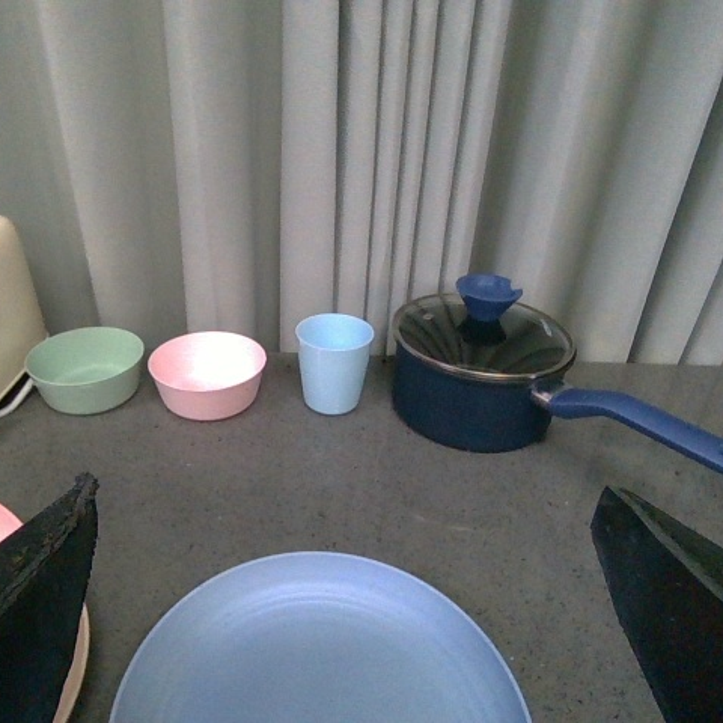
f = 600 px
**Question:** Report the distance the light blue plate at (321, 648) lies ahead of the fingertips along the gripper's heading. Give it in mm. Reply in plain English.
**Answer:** Projected onto the approach axis, the distance from the fingertips to the light blue plate at (321, 648) comes to 159 mm.

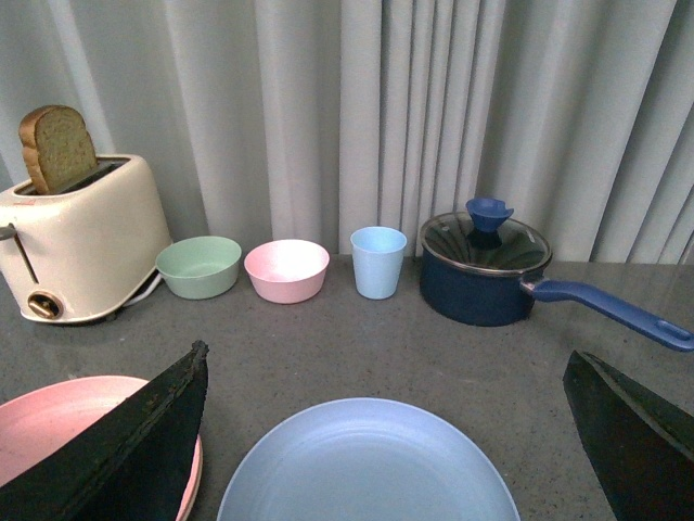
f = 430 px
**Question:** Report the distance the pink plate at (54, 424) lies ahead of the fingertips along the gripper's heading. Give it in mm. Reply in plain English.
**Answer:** Projected onto the approach axis, the distance from the fingertips to the pink plate at (54, 424) comes to 192 mm.

